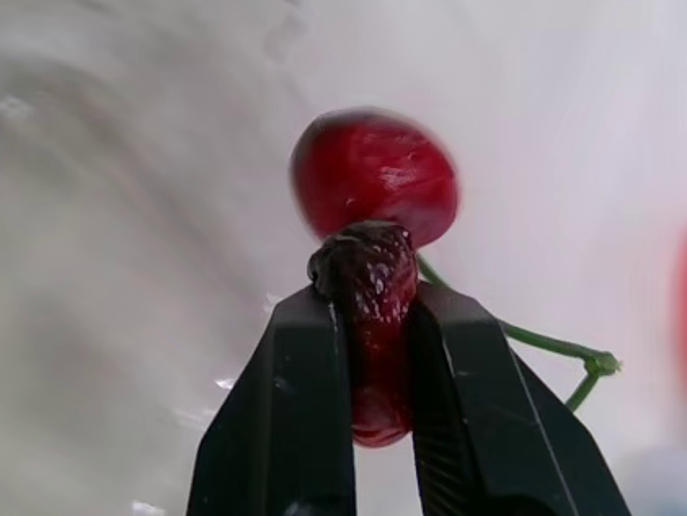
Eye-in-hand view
What's the range from the camera to the surface at 544,418 (m)? Use a full sentence. The range from the camera to the surface at 544,418 is 0.067 m.
Is the surface at 56,453 at less than 0.11 m from the camera? Write 1 for yes and 0 for no. 0
Along the viewing direction, how far away is the surface at 460,2 (m)? Use a full sentence. The camera depth at the surface at 460,2 is 0.298 m.
Distance of the surface at 56,453 relative to the surface at 157,157 (m)? Use a full sentence. In the real scene, the surface at 157,157 and the surface at 56,453 are separated by 0.090 m, point to point.
What's the camera depth reading for the surface at 157,164 (m)? Use a full sentence. The depth of the surface at 157,164 is 0.194 m.
In this picture, how far from the camera is the surface at 157,157 (m)? Use a full sentence. From the viewpoint of this photo, the surface at 157,157 is 0.194 m away.
